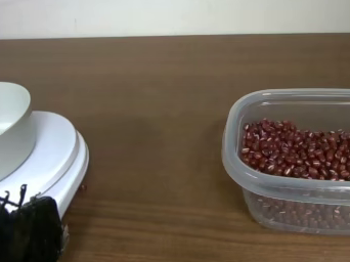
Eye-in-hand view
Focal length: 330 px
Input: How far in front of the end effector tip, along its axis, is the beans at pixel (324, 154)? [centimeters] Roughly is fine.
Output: 16
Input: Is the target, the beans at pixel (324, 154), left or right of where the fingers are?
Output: right
